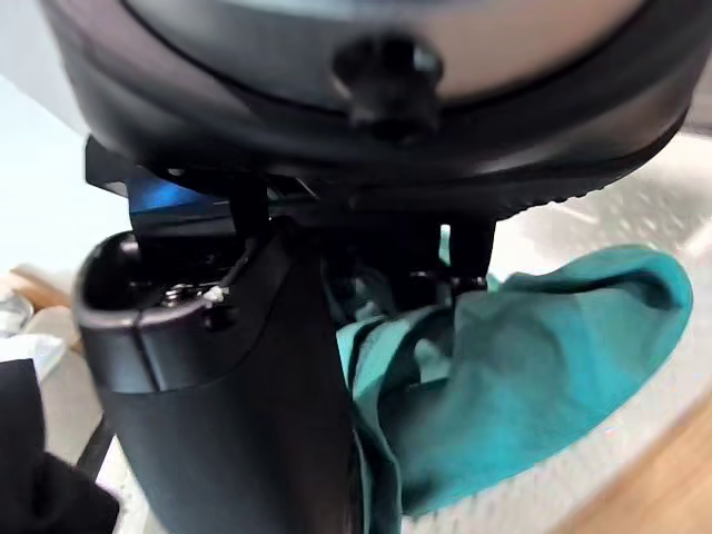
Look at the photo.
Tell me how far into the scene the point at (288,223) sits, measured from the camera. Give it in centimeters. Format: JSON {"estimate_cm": 7.0}
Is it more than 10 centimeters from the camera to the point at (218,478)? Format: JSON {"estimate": false}
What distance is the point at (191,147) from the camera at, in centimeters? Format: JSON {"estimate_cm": 5.6}
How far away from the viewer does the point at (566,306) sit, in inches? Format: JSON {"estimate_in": 4.8}
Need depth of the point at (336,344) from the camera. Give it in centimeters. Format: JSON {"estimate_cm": 8.5}
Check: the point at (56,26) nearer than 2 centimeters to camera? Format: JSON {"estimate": false}
